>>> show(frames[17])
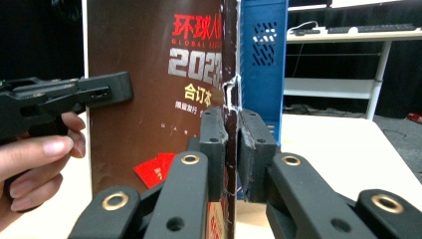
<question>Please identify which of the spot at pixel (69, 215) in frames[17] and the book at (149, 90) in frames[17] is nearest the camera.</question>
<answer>The book at (149, 90) in frames[17]</answer>
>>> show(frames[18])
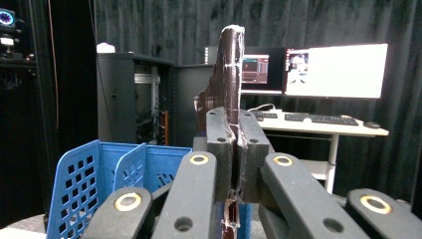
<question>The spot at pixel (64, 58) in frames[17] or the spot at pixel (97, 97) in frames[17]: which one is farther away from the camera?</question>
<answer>The spot at pixel (64, 58) in frames[17]</answer>
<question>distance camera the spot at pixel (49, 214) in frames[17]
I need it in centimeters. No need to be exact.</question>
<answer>31cm</answer>
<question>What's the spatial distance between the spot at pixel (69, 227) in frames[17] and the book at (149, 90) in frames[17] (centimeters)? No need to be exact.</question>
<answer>24cm</answer>
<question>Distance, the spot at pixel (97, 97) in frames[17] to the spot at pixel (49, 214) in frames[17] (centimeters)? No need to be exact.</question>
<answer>24cm</answer>
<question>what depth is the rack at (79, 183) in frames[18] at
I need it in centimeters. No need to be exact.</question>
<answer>32cm</answer>
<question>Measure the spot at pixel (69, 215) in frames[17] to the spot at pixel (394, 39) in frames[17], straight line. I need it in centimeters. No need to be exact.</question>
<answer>157cm</answer>
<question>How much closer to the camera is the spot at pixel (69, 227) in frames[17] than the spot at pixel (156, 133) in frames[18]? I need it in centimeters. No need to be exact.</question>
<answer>185cm</answer>
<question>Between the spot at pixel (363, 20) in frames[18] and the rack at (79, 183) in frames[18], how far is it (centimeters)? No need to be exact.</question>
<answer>214cm</answer>
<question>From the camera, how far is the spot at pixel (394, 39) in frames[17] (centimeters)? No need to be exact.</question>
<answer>116cm</answer>
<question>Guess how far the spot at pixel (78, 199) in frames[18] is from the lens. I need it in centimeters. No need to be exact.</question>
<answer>31cm</answer>
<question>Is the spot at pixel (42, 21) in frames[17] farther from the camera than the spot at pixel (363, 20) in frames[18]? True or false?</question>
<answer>False</answer>
